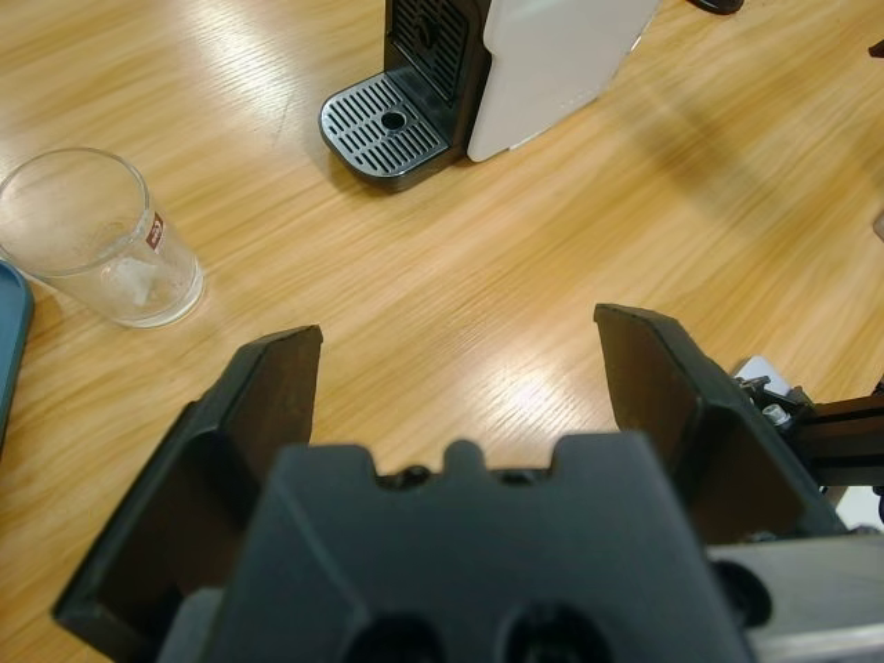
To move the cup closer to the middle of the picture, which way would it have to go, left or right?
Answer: right
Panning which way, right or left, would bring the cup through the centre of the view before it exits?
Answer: left
